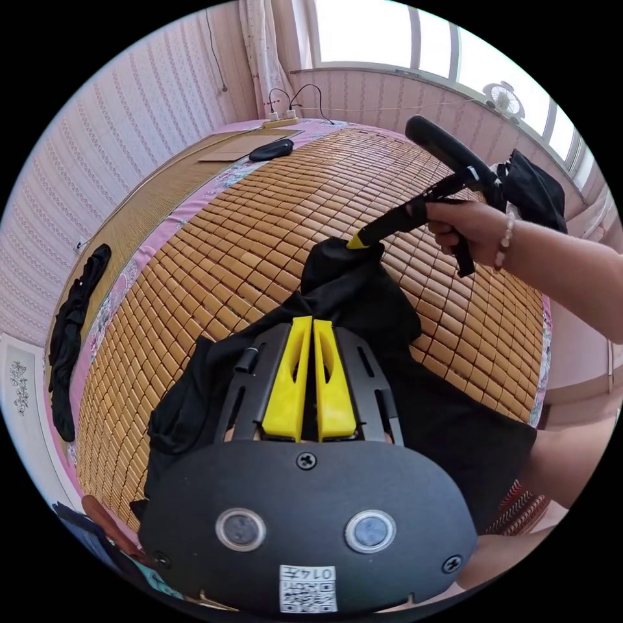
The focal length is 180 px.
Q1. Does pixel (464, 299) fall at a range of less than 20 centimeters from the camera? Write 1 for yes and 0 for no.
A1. 0

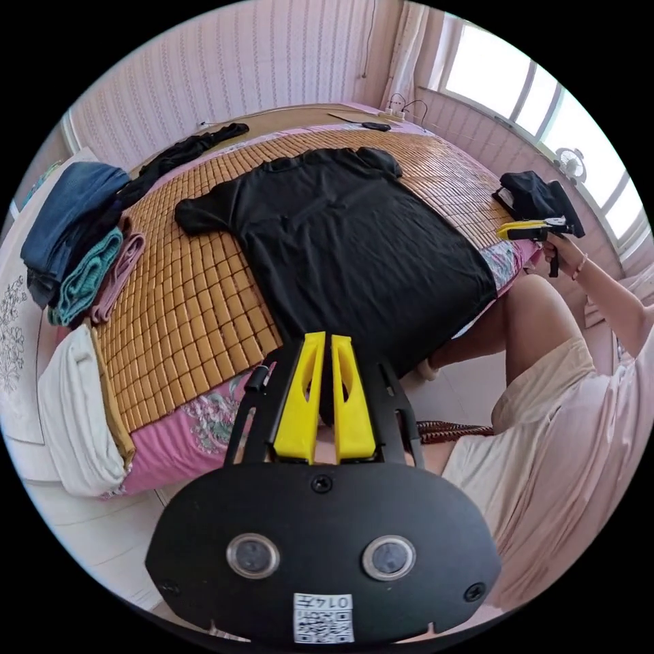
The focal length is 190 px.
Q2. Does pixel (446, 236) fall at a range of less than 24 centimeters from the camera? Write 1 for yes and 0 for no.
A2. 0

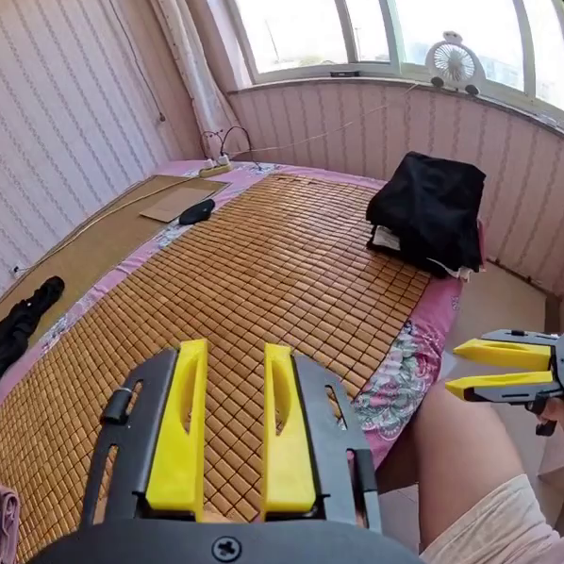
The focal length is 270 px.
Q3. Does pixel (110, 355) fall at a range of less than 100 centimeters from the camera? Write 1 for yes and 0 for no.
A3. 1

